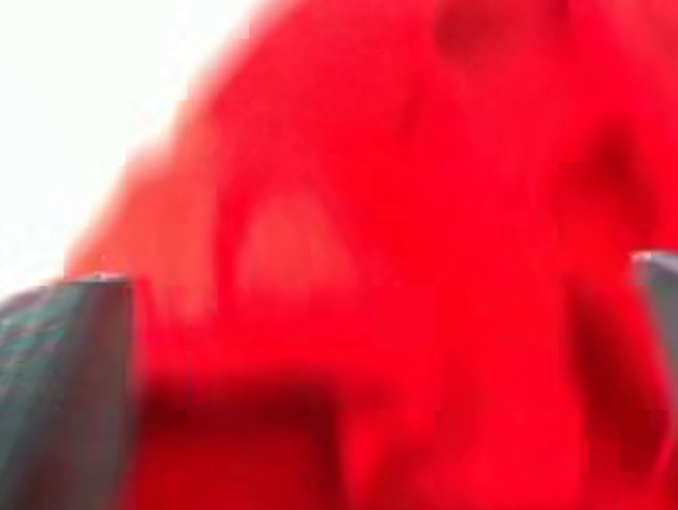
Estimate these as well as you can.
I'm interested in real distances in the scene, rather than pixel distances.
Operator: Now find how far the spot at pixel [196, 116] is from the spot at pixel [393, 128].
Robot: About 53 mm apart.
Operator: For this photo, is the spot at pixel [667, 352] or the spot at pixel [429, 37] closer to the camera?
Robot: The spot at pixel [667, 352] is nearer.
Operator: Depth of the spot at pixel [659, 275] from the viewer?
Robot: Roughly 98 mm from the viewpoint.
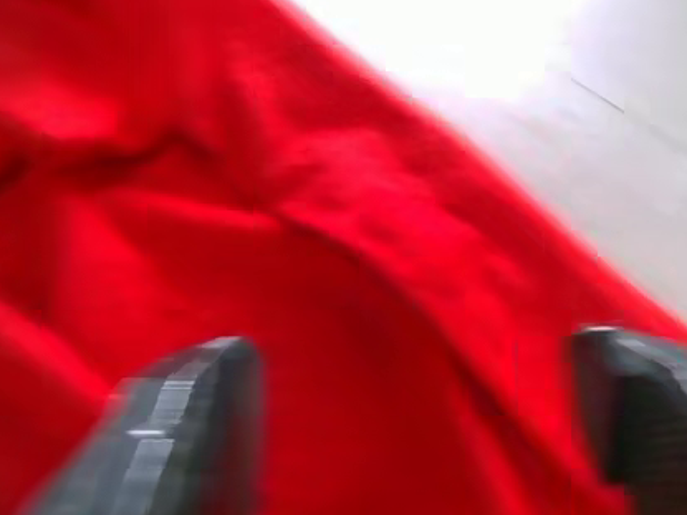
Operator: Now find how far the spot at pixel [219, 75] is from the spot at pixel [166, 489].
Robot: About 145 mm apart.
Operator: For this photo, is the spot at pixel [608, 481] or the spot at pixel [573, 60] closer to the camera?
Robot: The spot at pixel [608, 481] is nearer.
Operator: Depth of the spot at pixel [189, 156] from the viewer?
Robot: Roughly 186 mm from the viewpoint.
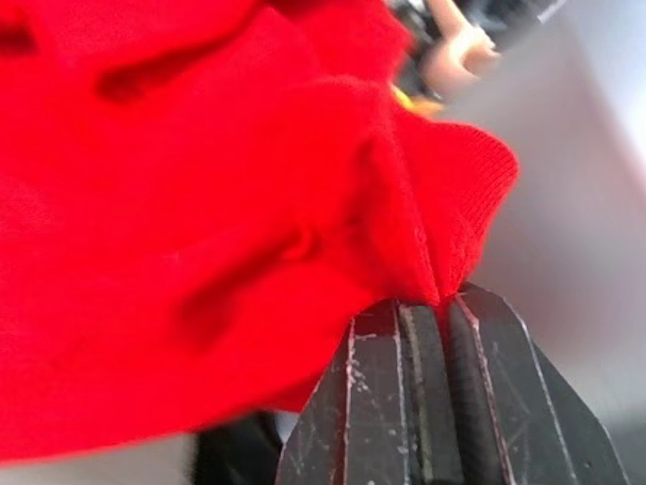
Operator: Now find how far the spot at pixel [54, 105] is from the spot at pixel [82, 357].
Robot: About 81 mm apart.
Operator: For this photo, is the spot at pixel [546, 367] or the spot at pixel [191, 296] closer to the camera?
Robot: The spot at pixel [546, 367] is nearer.
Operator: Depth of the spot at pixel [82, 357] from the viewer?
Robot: Roughly 113 mm from the viewpoint.
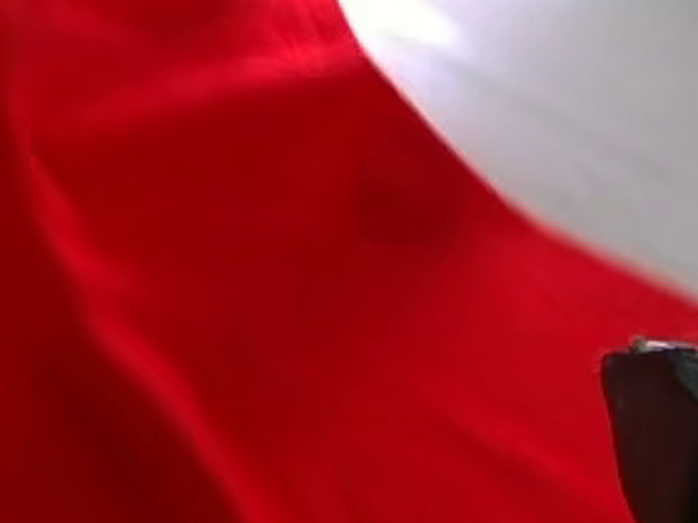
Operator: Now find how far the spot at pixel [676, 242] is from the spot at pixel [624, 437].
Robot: About 216 mm apart.
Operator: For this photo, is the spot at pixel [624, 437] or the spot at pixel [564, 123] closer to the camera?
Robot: The spot at pixel [624, 437] is nearer.
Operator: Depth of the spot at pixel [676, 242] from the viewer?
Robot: Roughly 304 mm from the viewpoint.
